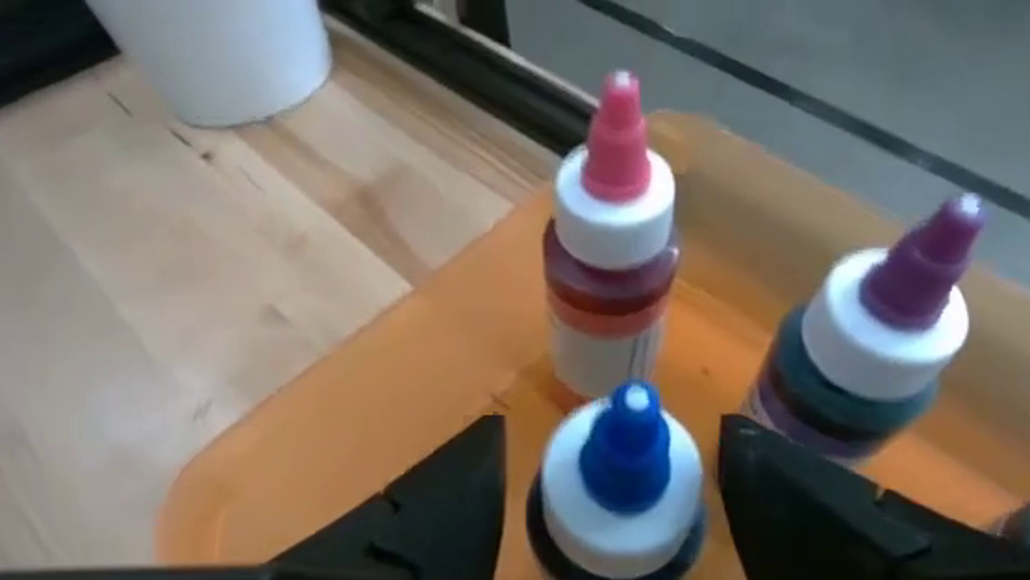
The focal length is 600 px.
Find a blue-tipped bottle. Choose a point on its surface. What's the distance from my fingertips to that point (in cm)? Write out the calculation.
Where the fingertips would meet: at (618, 436), depth ≈ 10.9 cm
Blue-tipped bottle: at (621, 486), depth ≈ 9.6 cm
Forward = object depth - fingertip depth = 9.6 - 10.9 = -1.3 cm
Right of the fingertips ≈ -0.1 cm
Down from the fingertips ≈ 0.6 cm
Total distance = sqrt(forward^2 + right^2 + down^2) = sqrt((-1.3)^2 + (-0.1)^2 + 0.6^2) = 1.4 cm
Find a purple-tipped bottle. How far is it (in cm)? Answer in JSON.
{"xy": [879, 353], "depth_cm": 11.3}
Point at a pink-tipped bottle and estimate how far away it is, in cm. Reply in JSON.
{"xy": [612, 241], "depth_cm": 13.1}
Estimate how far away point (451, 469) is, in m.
0.081
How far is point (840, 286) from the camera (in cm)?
12.0
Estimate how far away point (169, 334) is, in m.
0.229
